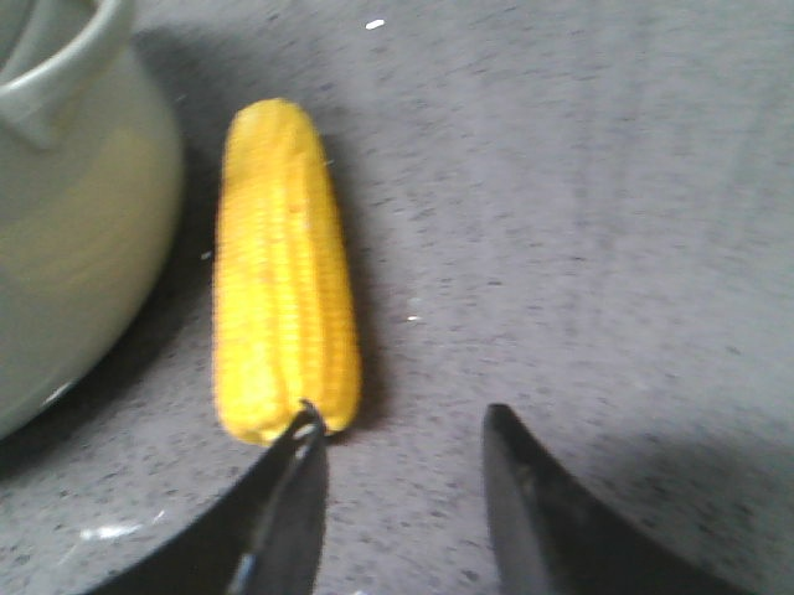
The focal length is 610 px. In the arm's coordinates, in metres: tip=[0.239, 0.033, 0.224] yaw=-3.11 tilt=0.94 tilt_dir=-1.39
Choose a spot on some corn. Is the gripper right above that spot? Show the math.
Corn: pixel (282, 272)
Spot straight below the gripper: (474, 542)
Error right in the picture ≈ -0.055 m
Error up in the picture ≈ 0.087 m
Picture right, in the arm's axes = (cos(yaw), sin(yaw)) = (cos(-3.11), sin(-3.11)) = (-1.000, -0.032)
Picture up, in the arm's axes = (-sin(yaw), cos(yaw)) = (0.032, -1.000)
Move = error right × picture right + error up × picture up = -0.055 × (-1.000, -0.032) + 0.087 × (0.032, -1.000) = (0.058, -0.085) m
New position = tip + move = (0.239, 0.033) + (0.058, -0.085) = (0.297, -0.052) m
Distance to move = √(0.058² + (-0.085)²) = 0.103 m
Lined up (within 0.02 m)? 0.103 ≥ 0.02, so no
